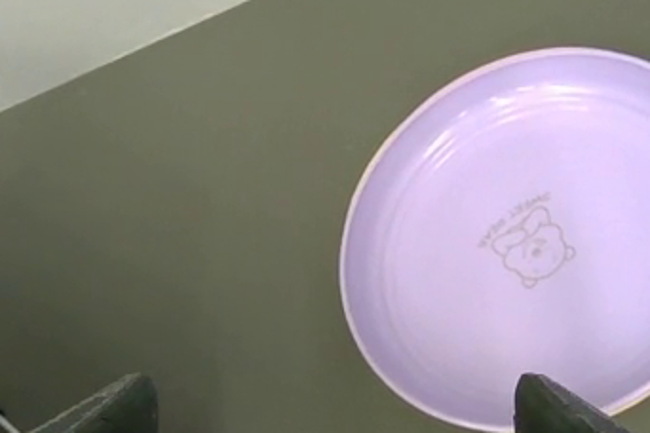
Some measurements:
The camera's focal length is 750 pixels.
Q1. How far ahead of the fingertips, along the gripper's axis, is the round lavender plastic plate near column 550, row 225?
Options: 28.8 cm | 18.7 cm | 12.1 cm | 7.9 cm
A1. 18.7 cm

Q2. Should the hand be moved left or right to match up with the round lavender plastic plate?
Options: left | right
A2. right

